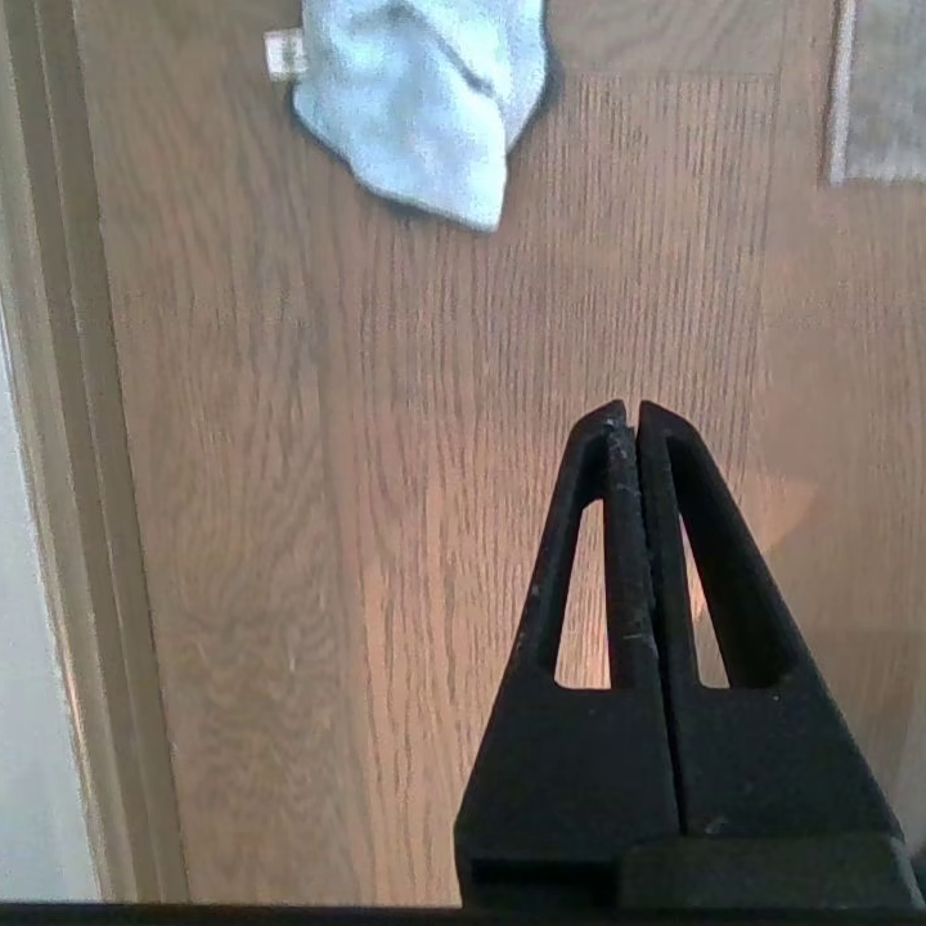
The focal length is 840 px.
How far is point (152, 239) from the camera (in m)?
0.464
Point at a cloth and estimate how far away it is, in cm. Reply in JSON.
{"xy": [425, 79], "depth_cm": 39.0}
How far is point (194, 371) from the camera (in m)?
0.487
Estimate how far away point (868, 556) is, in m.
0.529
